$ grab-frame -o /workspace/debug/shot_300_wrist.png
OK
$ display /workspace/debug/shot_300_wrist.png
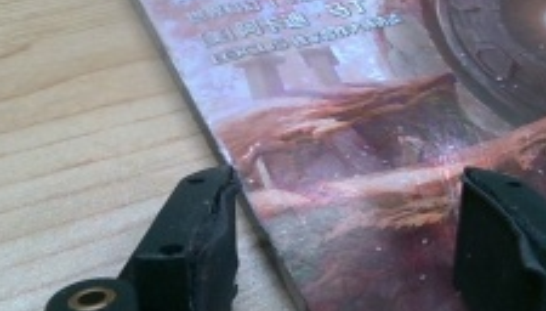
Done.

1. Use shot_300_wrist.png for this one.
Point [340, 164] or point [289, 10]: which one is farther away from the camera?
Point [289, 10].
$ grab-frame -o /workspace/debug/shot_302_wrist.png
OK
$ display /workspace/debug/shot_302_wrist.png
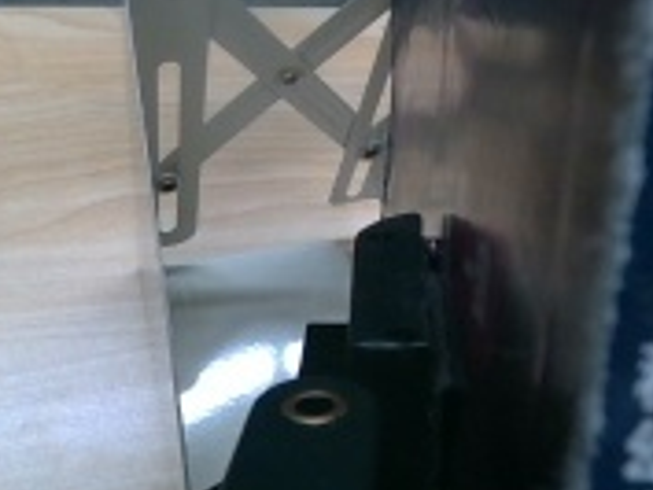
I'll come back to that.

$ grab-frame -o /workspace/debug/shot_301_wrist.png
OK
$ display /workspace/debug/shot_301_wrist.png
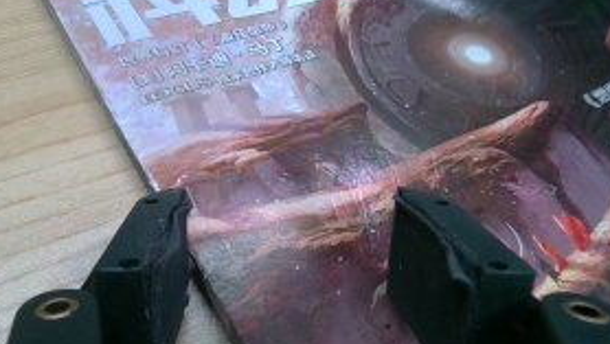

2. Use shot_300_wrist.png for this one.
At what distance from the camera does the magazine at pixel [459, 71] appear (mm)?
~145 mm.
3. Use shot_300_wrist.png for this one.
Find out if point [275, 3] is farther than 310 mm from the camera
No.
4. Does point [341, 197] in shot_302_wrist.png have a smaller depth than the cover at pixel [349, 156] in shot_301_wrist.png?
No.
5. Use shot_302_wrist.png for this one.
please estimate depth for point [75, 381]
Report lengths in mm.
~301 mm.
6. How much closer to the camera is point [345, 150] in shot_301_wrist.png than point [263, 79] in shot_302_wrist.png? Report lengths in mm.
122 mm.
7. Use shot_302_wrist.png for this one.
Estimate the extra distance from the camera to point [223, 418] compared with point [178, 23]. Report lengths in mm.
~79 mm.
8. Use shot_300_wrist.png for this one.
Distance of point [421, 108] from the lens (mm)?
~135 mm.
